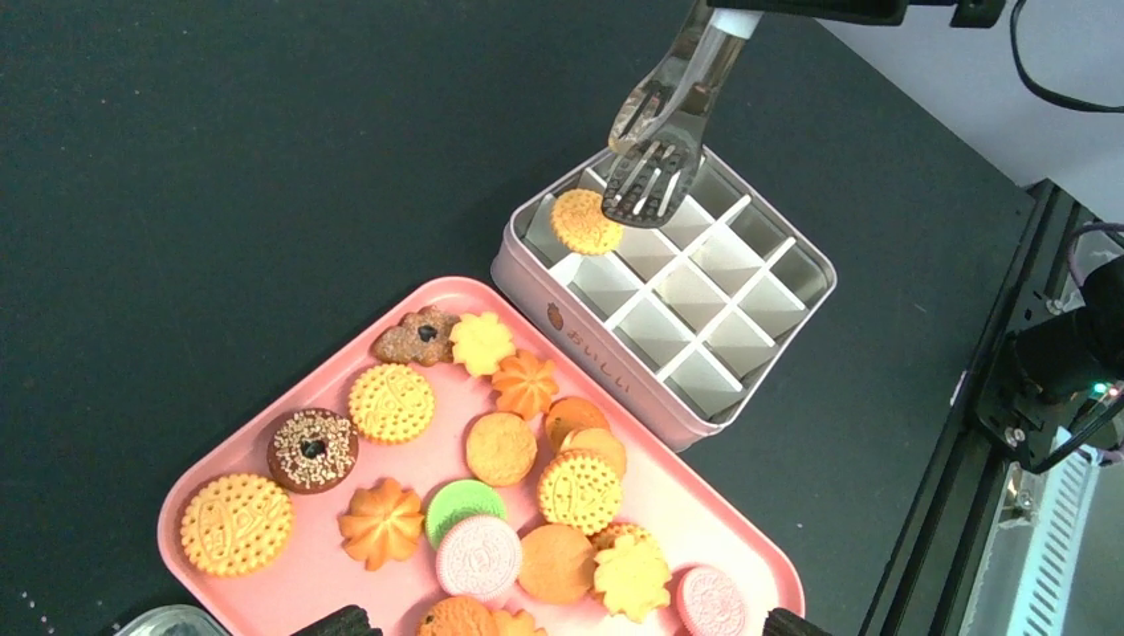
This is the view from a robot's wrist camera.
1. From the camera's view, compared with the round yellow cookie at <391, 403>, is the white gridded tin at <646, 305> right or left? Format: JSON
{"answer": "right"}
2. Seen from the wrist camera, is moving the white gridded tin at <646, 305> toward the pink tray at <314, 582> a move to the right or to the left? Format: JSON
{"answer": "left"}
3. To be placed on the pink tray at <314, 582>, does the round yellow cookie have to go down or up in the frame? Format: JSON
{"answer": "down"}
4. Using the white gridded tin at <646, 305> as the origin, is the round yellow cookie up or down along the image's vertical axis? Format: JSON
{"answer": "down"}
5. Quick check: is the round yellow cookie too wide for fingers that open to 110 millimeters? Format: JSON
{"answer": false}
